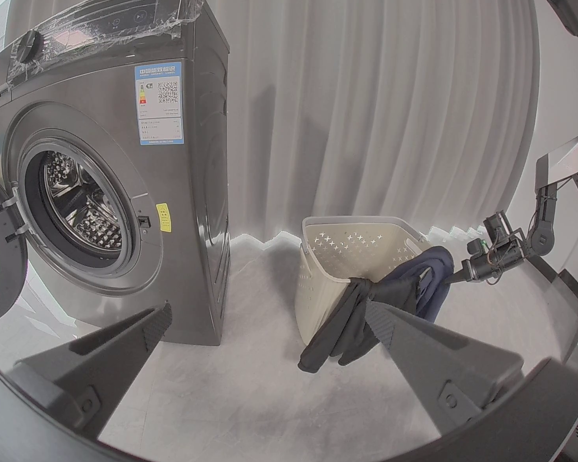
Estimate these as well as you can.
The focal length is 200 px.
Can you tell me which is farther away, the dark grey washing machine seen at (x=124, y=162) or pixel (x=125, y=119)? Answer: dark grey washing machine seen at (x=124, y=162)
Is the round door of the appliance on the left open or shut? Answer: The round door is open.
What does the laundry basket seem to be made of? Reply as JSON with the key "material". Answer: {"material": "plastic"}
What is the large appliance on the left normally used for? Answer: It is normally used for washing clothes.
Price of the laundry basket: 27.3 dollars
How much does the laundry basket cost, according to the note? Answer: The laundry basket costs 27.3 dollars.
